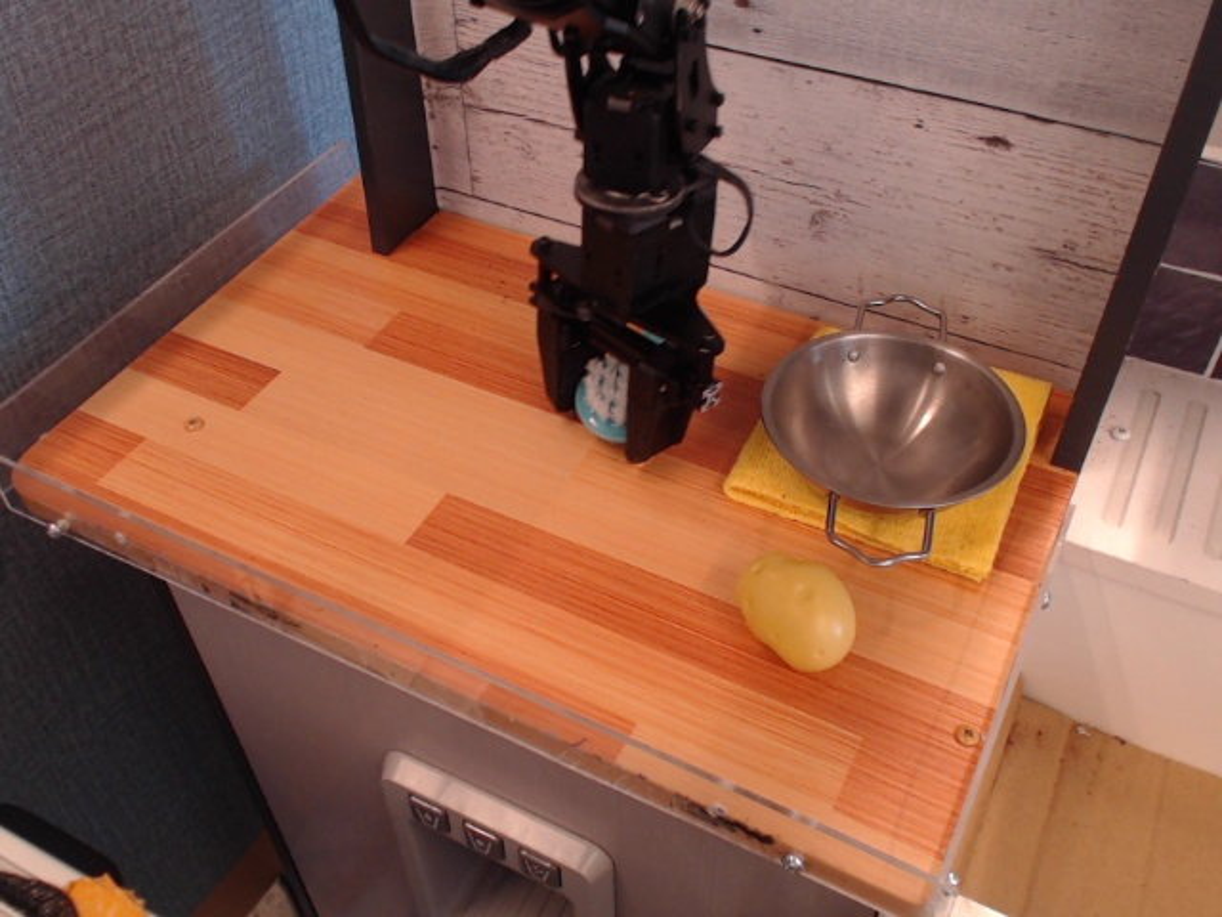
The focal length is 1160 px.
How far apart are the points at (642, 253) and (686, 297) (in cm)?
3.0
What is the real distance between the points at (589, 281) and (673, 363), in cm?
4.7
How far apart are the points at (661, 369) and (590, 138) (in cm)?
8.8
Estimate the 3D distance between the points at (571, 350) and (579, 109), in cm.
10.8
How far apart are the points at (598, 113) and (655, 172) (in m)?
0.028
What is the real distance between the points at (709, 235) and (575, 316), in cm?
6.5
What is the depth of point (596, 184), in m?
0.416
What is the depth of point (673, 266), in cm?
44.2
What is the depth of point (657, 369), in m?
0.435
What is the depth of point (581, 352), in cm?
49.0
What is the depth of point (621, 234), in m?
0.420
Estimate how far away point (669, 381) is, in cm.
43.8
